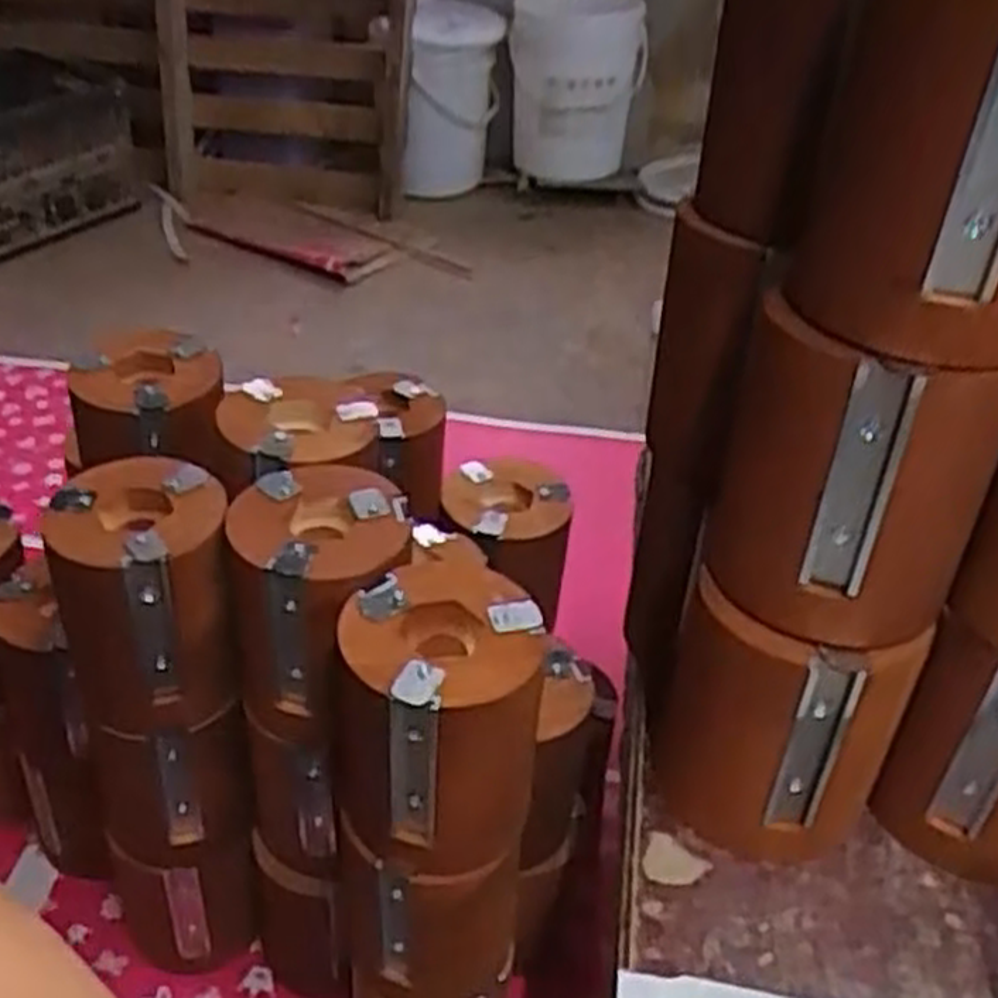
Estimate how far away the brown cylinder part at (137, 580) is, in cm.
50.7
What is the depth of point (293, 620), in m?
0.46
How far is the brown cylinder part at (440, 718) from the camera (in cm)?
44.8
